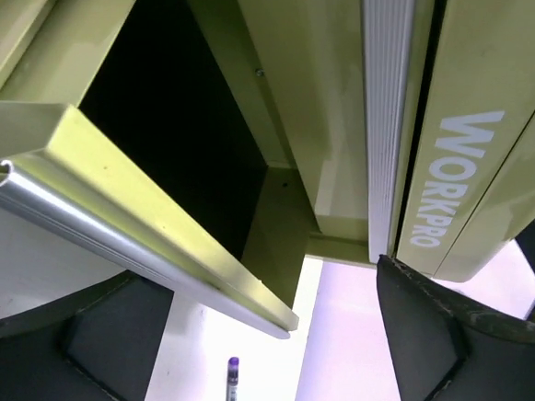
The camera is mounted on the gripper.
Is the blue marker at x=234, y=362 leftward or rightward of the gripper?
left
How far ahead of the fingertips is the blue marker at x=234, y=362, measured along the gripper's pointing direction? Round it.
4 centimetres
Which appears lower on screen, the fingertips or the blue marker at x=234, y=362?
the blue marker at x=234, y=362
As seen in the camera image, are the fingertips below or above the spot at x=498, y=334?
above
